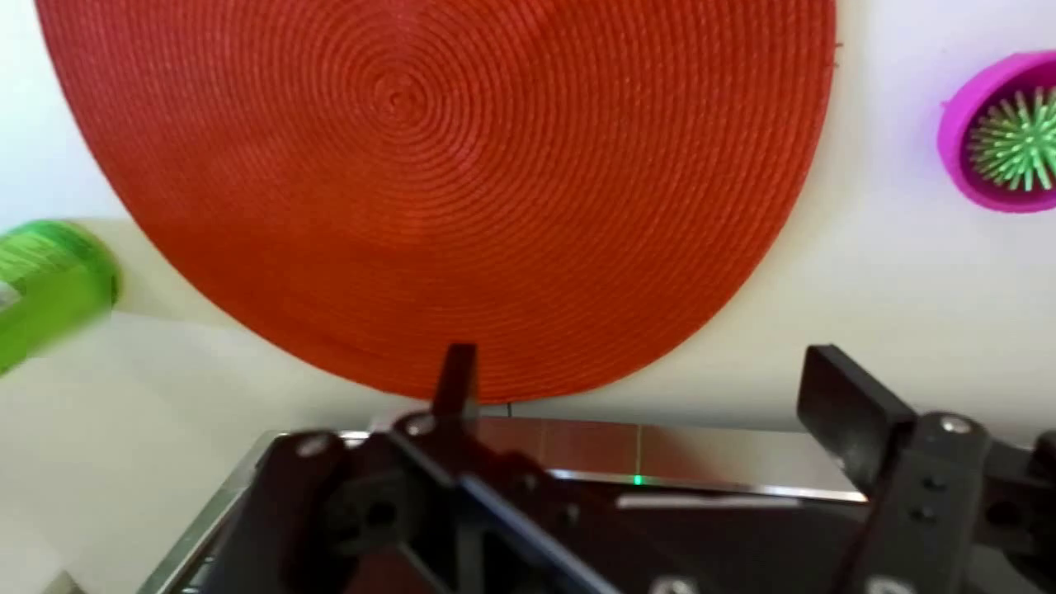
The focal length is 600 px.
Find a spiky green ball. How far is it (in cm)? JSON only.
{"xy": [1023, 139], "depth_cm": 23.2}
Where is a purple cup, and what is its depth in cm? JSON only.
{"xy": [955, 149], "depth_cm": 23.0}
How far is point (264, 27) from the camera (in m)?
0.28
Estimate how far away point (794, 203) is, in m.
0.28
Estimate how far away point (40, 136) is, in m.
0.34
